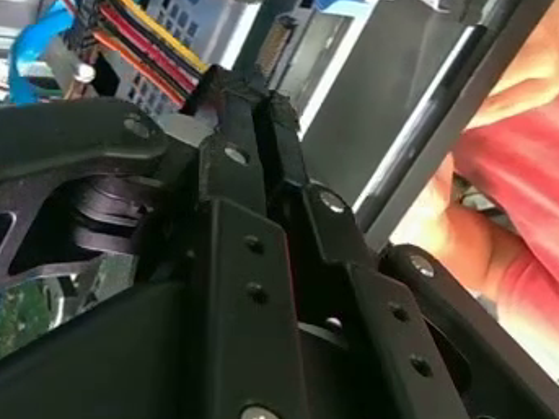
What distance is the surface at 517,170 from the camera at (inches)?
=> 29.8 in
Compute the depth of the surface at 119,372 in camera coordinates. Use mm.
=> 71 mm
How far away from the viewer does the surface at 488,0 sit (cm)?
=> 22.0 cm
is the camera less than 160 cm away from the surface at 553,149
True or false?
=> true
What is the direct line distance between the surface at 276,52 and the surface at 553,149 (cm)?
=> 59.9 cm
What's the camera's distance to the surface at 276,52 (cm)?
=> 20.0 cm
